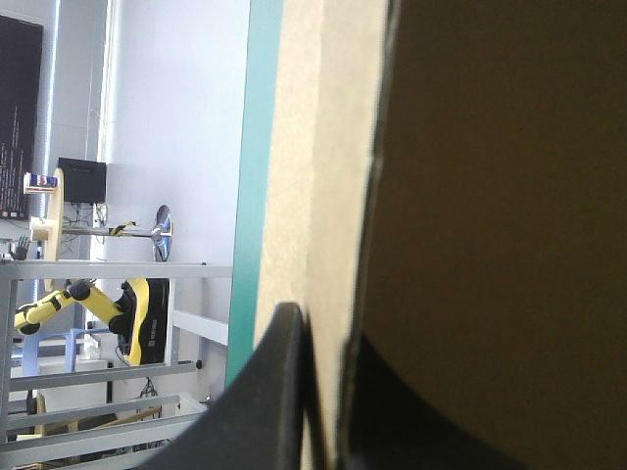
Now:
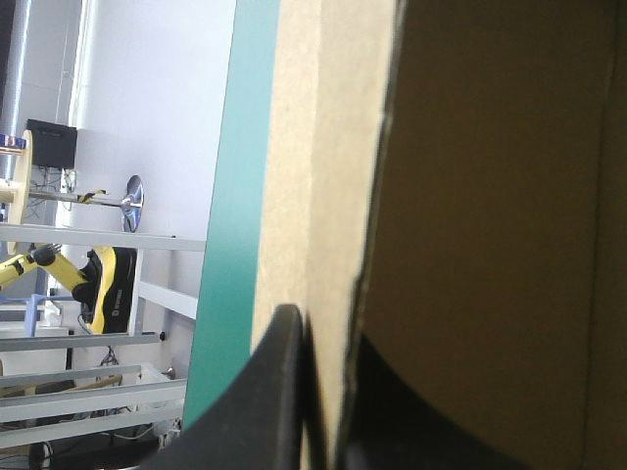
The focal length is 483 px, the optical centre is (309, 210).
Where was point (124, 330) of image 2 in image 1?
[161, 360]
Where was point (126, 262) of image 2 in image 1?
[159, 293]
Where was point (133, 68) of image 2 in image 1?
[156, 101]
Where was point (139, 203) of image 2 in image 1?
[169, 232]
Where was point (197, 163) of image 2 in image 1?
[222, 189]
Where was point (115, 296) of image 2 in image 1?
[150, 326]
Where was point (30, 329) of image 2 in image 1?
[71, 363]
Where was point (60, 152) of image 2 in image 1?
[91, 187]
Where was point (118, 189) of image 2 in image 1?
[147, 220]
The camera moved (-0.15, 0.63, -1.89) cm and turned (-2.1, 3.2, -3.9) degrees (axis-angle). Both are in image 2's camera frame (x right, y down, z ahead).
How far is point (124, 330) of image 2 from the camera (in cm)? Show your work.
In image 1: (161, 360)
Lens distortion: small
Corrected for the turn = (161, 360) rotated by (2.1, -3.2, 3.9) degrees = (123, 332)
Shift in y = 332 - 330 = 2 px, too small to triangulate
Depth ≈ 269.4 cm
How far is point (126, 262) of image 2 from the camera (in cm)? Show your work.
In image 1: (159, 293)
Lens distortion: small
Corrected for the turn = (159, 293) rotated by (2.1, -3.2, 3.9) degrees = (125, 265)
Shift in y = 265 - 262 = 3 px, too small to triangulate
Depth ≈ 266.5 cm
